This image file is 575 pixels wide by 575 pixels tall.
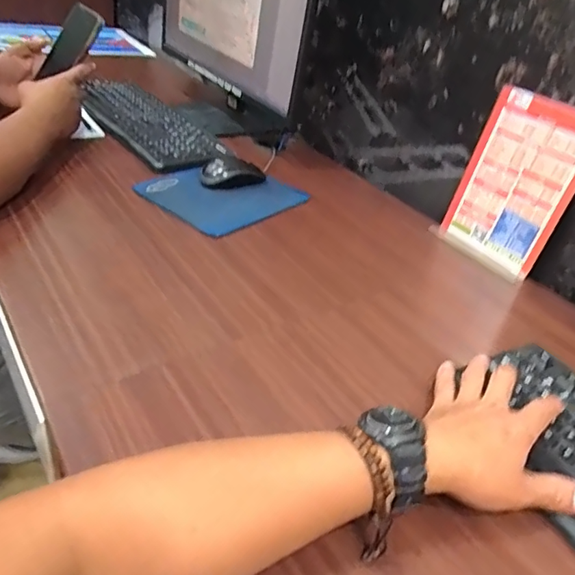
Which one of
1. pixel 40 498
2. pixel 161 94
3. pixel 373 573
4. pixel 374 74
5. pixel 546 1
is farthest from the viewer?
pixel 161 94

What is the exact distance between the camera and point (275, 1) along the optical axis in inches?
30.99

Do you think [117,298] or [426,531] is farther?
[117,298]

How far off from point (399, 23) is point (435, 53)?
0.089 meters

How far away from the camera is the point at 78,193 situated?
2.219ft

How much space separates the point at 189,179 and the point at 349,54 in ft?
1.256

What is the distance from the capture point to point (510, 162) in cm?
67.4

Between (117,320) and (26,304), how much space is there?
87 mm

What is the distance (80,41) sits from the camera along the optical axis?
795mm

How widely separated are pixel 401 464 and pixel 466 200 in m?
0.517

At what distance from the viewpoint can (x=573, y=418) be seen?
1.427 ft

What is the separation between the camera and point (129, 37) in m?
1.769

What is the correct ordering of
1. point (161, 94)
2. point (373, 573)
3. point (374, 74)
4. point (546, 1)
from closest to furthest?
point (373, 573)
point (546, 1)
point (374, 74)
point (161, 94)

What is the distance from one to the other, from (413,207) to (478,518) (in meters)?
0.634

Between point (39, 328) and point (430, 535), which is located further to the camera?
point (39, 328)

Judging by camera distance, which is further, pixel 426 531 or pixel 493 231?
pixel 493 231

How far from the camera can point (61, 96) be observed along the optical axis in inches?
28.56

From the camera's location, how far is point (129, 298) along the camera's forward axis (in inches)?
20.98

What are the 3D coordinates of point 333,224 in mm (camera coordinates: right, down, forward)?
(71, -96, 755)

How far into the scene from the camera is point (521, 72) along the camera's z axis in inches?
25.51

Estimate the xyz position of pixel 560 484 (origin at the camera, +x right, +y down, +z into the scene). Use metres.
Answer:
(0.199, 0.143, 0.360)

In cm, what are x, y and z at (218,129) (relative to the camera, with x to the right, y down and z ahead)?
(-12.9, -29.4, 91.7)

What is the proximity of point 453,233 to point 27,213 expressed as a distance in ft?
1.953
